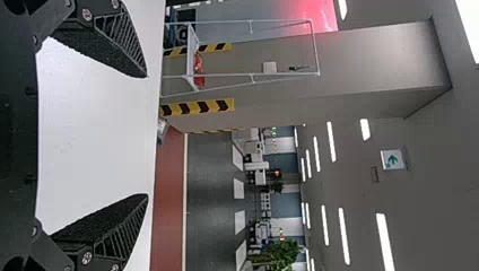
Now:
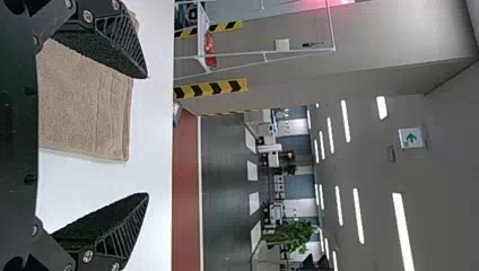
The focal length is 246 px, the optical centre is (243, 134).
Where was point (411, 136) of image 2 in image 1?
[393, 157]
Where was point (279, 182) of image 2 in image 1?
[266, 200]
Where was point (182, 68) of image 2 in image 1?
[170, 86]
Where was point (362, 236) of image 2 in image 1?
[347, 258]
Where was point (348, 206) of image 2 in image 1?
[334, 225]
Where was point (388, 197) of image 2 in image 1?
[372, 217]
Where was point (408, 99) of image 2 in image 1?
[389, 122]
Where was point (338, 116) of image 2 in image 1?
[324, 136]
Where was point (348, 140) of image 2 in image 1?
[334, 160]
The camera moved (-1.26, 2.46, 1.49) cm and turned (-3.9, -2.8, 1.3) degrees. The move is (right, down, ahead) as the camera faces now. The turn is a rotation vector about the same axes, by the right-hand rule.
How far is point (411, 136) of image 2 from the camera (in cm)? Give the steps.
Same point in image 1: (393, 157)
Lens distortion: small
Without the rotation = (393, 157) rotated by (3.9, 2.8, -1.3) degrees = (410, 137)
Shift in x = 410 - 411 = -1 px, too small to triangulate
Estimated depth ≈ 277.7 cm
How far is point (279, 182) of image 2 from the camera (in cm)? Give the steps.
Same point in image 1: (266, 200)
Lens distortion: small
Without the rotation = (266, 200) rotated by (3.9, 2.8, -1.3) degrees = (279, 182)
Shift in x = 279 - 279 = 0 px, too small to triangulate
Estimated depth ≈ 1227.0 cm
